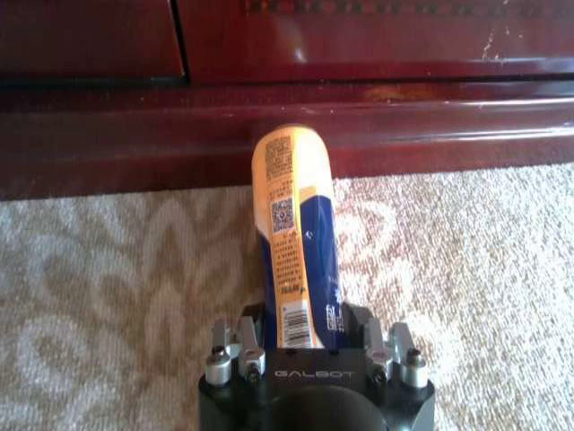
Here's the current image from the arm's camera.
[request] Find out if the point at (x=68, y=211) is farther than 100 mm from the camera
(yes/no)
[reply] Yes
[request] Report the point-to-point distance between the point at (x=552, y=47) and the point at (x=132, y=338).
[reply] Approx. 401 mm
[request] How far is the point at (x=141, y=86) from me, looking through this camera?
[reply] Approx. 217 mm
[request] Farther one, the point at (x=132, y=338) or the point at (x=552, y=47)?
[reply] The point at (x=552, y=47)
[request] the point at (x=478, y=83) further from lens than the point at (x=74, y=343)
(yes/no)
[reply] Yes
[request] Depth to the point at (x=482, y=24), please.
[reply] Approx. 238 mm
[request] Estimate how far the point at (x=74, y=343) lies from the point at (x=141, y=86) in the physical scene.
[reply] Approx. 149 mm
